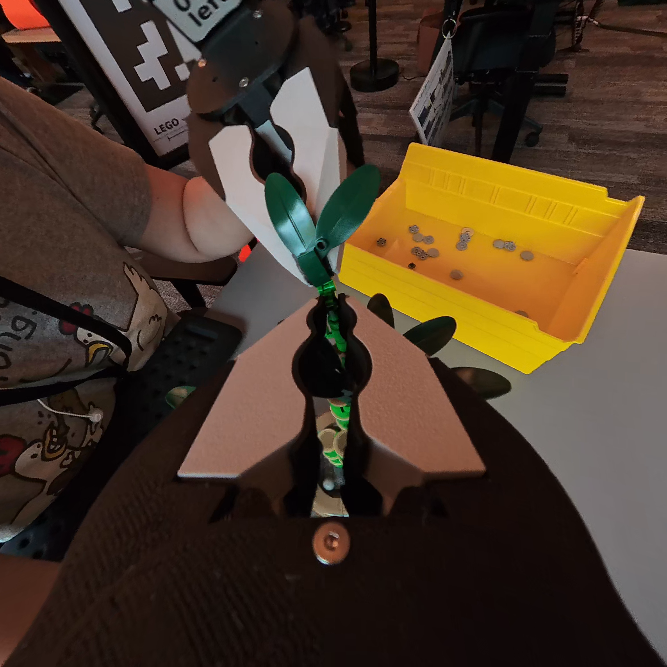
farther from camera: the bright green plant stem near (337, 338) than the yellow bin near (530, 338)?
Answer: No
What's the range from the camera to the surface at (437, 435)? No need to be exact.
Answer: 7 centimetres
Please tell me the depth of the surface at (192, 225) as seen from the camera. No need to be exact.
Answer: 41 centimetres
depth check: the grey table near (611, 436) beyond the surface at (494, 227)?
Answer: No
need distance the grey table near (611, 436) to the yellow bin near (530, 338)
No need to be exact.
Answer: 13 centimetres
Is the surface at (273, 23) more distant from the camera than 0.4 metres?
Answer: No
